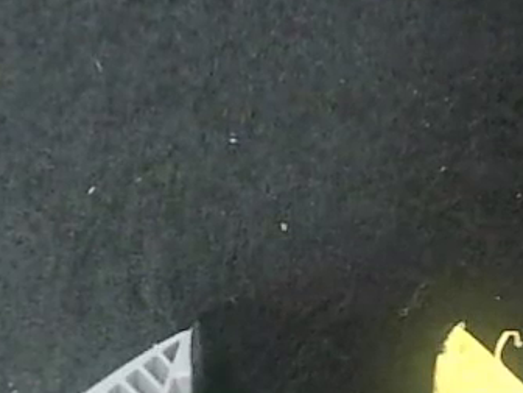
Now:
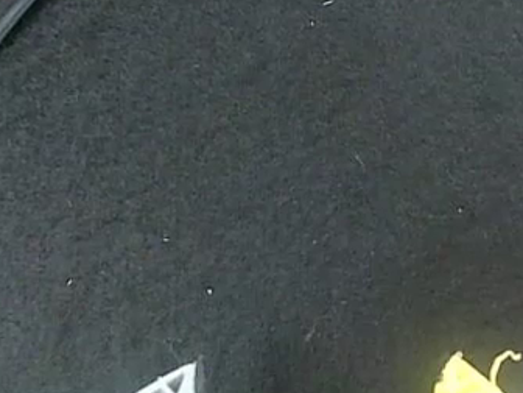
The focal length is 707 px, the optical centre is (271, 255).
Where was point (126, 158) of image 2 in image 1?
out of view
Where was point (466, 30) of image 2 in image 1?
out of view
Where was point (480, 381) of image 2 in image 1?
on the gripper
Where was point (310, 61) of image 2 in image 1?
out of view
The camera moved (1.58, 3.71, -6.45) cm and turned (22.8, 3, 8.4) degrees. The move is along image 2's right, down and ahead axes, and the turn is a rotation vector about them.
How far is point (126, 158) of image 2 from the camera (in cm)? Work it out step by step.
In image 1: out of view, so can't triangulate
Depth ≈ 20.4 cm
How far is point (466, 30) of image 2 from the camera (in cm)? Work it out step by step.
In image 1: out of view, so can't triangulate
Depth ≈ 24.5 cm
